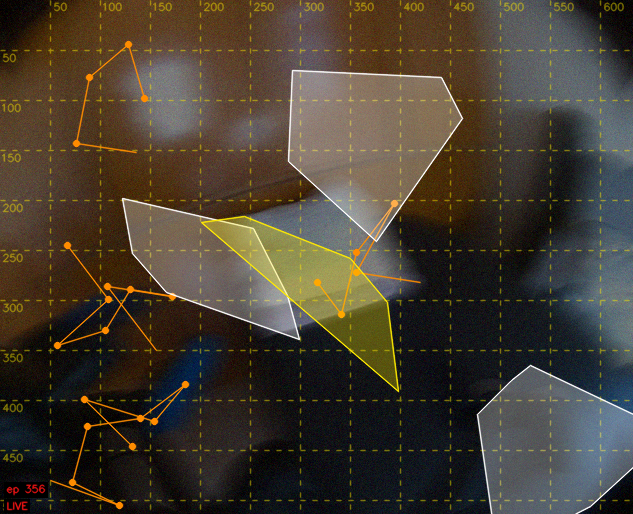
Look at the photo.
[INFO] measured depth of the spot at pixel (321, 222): 0.405 meters
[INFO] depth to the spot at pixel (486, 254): 0.480 meters
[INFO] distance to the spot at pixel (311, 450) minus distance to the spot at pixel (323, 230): -0.163 meters
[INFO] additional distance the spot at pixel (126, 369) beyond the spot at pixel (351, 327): 0.139 meters
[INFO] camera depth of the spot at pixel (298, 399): 0.292 meters
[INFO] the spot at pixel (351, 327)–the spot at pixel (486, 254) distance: 0.390 meters
